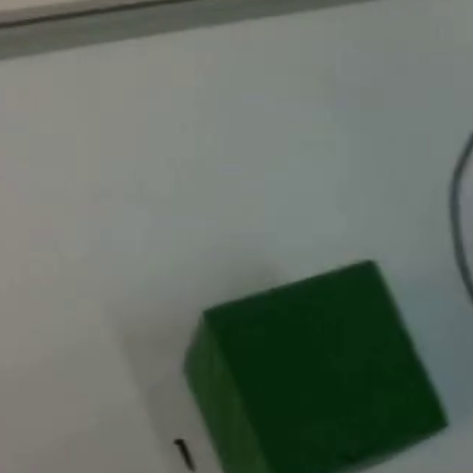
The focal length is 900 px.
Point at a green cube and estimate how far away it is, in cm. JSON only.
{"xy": [311, 388], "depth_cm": 22.6}
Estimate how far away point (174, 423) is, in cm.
26.8
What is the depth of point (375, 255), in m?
0.311
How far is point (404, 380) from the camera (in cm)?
23.5
